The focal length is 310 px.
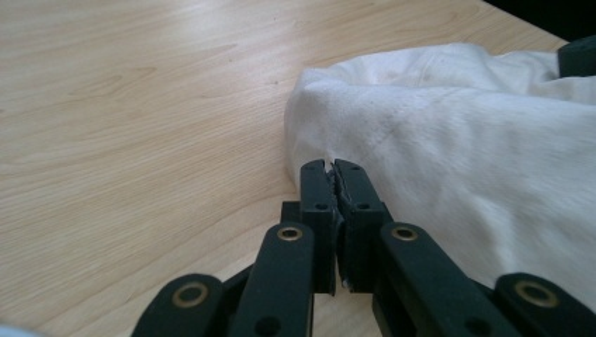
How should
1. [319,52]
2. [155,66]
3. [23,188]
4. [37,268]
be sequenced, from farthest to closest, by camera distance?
1. [319,52]
2. [155,66]
3. [23,188]
4. [37,268]

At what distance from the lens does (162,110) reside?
212 mm

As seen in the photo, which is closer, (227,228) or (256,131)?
(227,228)

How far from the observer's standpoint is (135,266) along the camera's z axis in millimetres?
146

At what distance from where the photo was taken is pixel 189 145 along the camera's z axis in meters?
0.19

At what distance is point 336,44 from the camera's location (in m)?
0.28

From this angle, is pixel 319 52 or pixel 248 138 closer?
pixel 248 138

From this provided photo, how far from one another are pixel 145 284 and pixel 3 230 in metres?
0.08

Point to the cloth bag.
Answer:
(450, 132)

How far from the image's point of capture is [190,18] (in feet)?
0.95

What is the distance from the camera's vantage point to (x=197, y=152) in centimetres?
19.1

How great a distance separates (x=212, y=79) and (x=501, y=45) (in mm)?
286

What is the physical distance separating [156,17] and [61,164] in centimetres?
17.8

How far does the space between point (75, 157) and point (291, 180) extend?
0.13 meters

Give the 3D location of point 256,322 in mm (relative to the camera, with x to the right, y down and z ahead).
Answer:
(-7, 25, 49)

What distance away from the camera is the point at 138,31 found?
0.27 meters

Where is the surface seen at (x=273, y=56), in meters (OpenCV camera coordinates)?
(-0.021, -0.096, 0.261)

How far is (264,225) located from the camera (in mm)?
164
